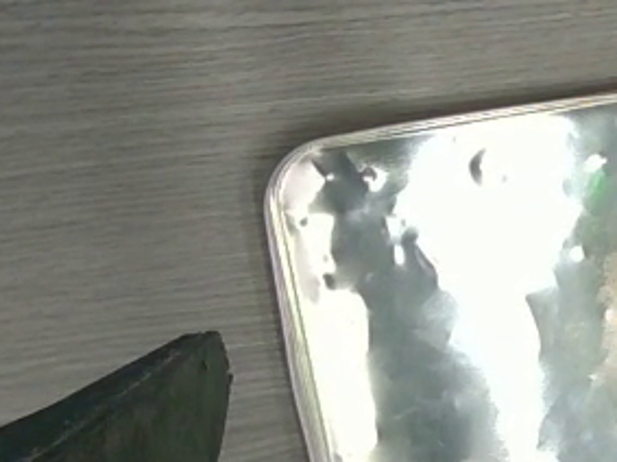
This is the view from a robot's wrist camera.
Prompt: Depth of point 321,149 from the viewer?
Response: About 299 mm

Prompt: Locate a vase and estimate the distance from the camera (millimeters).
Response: Vase not found

Prompt: Give a pixel on a shiny silver tray, and its distance along the optical axis in millimeters.
Response: 323,373, 321 mm

Prompt: how far apart point 461,336 and point 352,251
Response: About 49 mm

